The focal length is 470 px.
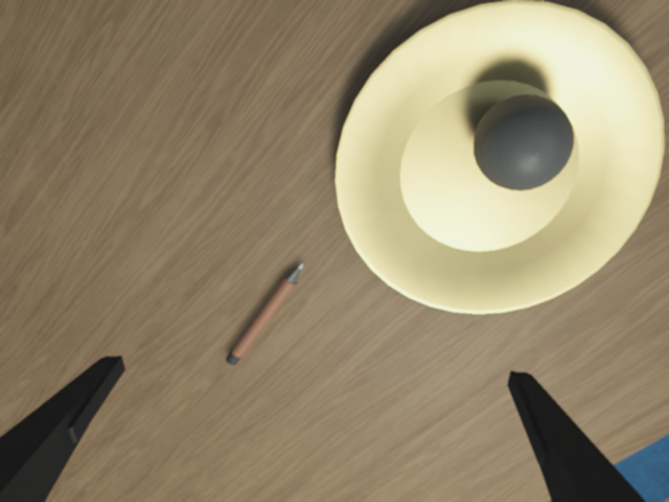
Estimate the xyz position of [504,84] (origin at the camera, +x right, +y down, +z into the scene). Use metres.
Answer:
(0.126, -0.124, 0.350)

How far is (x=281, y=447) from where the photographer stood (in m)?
0.53

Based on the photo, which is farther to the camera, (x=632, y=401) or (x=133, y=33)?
(x=632, y=401)

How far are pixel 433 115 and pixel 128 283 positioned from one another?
0.32 m

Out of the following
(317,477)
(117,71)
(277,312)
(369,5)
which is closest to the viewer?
(369,5)

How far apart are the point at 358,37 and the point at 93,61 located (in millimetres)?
205

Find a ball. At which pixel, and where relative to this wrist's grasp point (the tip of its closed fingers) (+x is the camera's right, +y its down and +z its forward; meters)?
(523, 142), offset (0.127, -0.101, 0.179)

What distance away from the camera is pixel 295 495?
56.4cm

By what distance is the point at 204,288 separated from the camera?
0.45m

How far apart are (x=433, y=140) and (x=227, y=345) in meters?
0.28

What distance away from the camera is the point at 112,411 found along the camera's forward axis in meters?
0.52

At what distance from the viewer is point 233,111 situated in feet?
1.23

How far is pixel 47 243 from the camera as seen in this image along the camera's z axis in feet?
1.44

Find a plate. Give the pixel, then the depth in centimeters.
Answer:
(438, 185), 38.6 centimeters

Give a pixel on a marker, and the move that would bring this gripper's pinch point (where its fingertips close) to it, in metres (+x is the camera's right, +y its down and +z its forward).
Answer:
(263, 316), offset (-0.060, 0.030, 0.317)

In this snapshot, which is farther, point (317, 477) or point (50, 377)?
point (317, 477)

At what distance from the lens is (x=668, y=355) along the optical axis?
0.45 meters

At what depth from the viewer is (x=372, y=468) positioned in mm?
536

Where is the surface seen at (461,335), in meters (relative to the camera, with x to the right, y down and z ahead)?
(0.122, 0.081, 0.452)

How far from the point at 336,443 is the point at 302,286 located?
20.2cm
